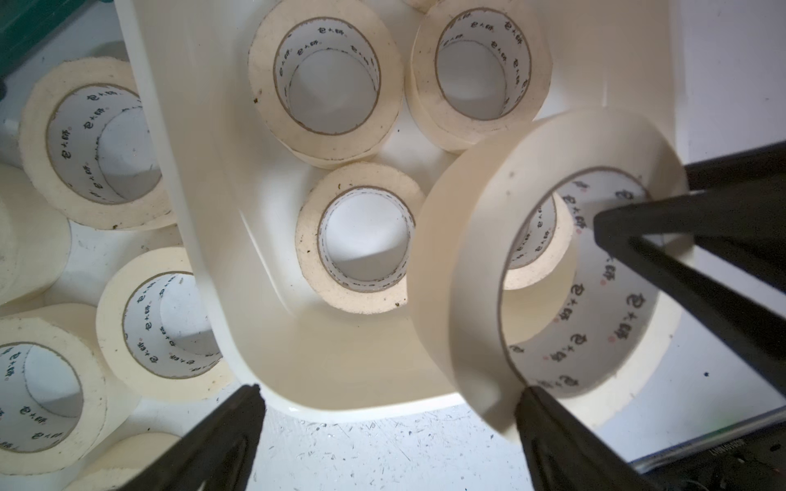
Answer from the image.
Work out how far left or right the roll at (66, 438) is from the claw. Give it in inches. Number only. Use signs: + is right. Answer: -9.8
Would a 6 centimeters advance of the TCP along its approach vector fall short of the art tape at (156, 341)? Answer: Yes
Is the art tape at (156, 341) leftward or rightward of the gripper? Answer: left
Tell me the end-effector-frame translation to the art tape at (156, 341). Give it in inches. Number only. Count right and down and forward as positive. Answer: [-7.8, 3.4, 4.3]
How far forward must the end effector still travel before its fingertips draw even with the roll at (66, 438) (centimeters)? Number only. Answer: 6.2
